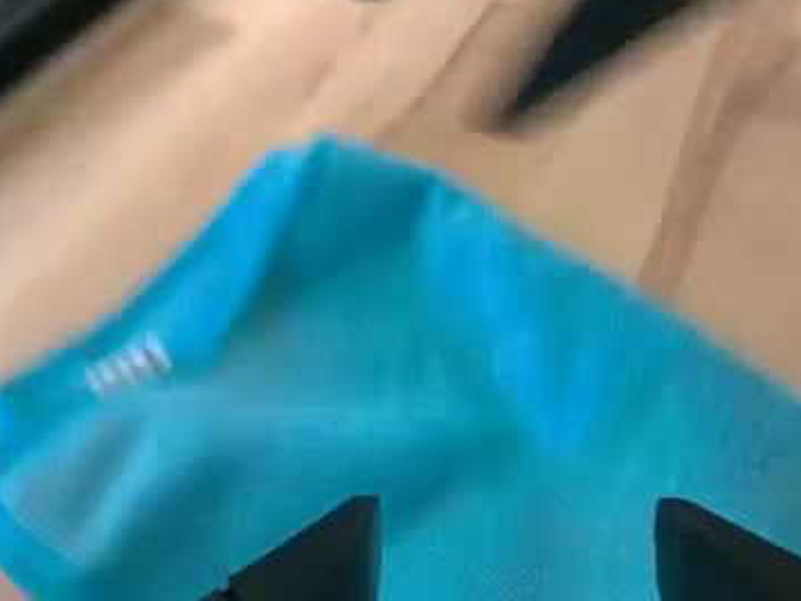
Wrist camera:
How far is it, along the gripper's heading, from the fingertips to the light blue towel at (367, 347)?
104mm
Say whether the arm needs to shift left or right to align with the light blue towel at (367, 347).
left
